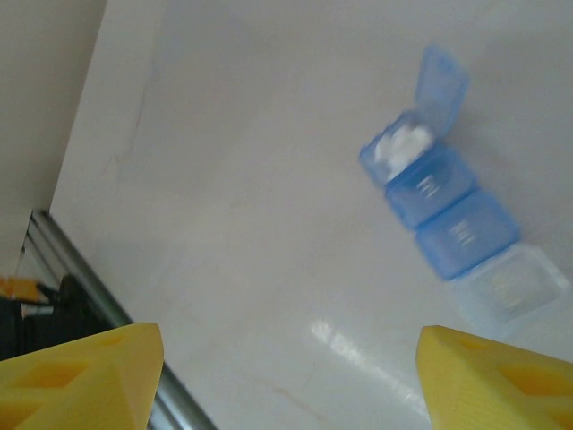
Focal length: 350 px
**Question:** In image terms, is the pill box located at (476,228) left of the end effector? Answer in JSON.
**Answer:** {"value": false}

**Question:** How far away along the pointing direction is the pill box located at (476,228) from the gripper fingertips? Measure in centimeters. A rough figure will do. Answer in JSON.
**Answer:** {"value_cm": 7}

